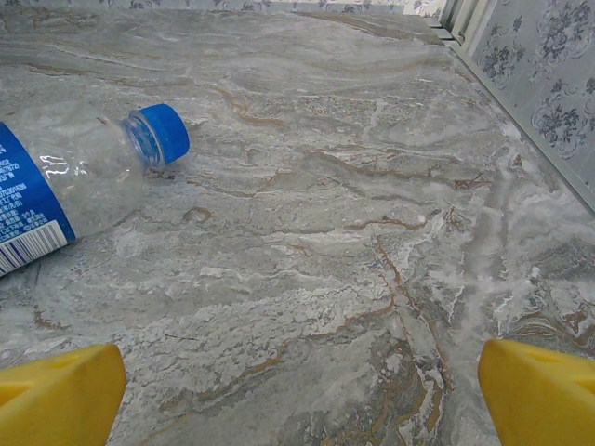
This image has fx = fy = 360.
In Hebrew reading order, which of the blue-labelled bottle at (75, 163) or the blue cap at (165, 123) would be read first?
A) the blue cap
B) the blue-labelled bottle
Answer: A) the blue cap
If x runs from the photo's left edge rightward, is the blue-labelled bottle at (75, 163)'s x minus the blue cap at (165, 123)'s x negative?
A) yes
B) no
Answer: A) yes
